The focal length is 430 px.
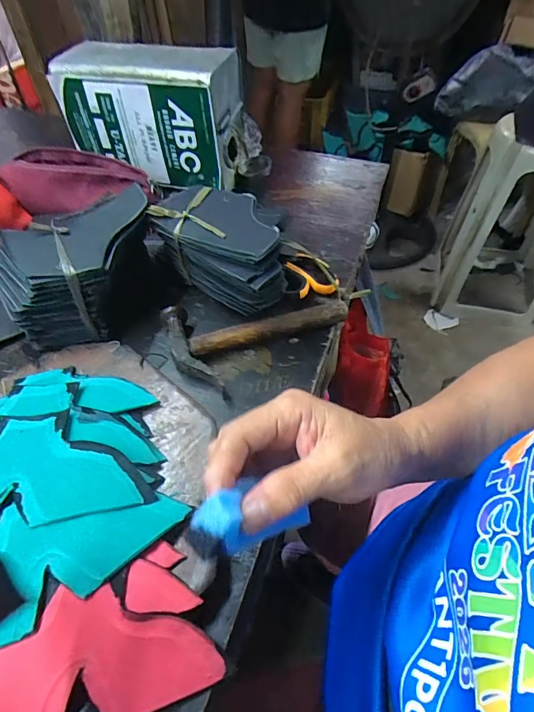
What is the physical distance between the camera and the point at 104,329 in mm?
446

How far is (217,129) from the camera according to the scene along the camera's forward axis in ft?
1.893

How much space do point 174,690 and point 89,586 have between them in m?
0.081

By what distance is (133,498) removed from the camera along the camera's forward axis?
30.7cm

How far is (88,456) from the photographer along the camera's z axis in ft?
1.040

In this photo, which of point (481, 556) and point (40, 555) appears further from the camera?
point (40, 555)

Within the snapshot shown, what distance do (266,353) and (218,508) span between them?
9.84 inches

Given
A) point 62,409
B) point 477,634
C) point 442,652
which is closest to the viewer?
point 477,634

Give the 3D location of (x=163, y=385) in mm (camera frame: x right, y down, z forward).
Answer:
(-96, 27, 400)

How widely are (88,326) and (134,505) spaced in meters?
0.205

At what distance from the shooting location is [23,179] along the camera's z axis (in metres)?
0.555

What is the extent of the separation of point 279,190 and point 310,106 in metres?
1.816

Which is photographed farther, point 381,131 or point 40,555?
point 381,131

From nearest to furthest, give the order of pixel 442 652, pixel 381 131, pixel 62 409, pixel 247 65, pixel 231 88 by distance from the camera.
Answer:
pixel 442 652 < pixel 62 409 < pixel 231 88 < pixel 381 131 < pixel 247 65

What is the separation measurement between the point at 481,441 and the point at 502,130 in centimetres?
117.2

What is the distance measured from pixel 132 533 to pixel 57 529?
0.049 meters

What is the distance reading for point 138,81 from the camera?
544 millimetres

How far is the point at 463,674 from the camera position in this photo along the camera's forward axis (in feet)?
0.660

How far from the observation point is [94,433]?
13.31 inches

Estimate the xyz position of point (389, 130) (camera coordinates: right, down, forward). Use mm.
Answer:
(420, -769, 1479)

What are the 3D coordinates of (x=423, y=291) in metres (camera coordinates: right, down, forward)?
(0.565, -0.234, 1.567)

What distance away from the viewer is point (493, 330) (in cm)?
140.2

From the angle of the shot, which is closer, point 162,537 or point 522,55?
point 162,537
